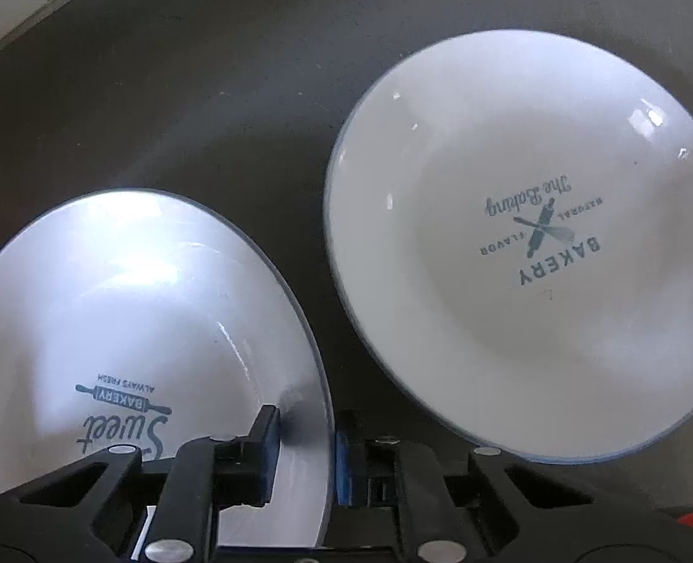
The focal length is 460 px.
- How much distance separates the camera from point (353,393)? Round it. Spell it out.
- Seventeen centimetres.
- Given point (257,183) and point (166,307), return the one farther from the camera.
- Point (257,183).
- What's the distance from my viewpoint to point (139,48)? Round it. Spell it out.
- Twenty-five centimetres.
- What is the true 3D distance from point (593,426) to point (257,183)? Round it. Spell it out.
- Seventeen centimetres.
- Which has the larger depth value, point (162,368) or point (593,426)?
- Point (162,368).
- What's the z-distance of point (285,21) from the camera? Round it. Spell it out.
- Twenty-four centimetres.
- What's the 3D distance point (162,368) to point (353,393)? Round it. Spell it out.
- Eight centimetres.
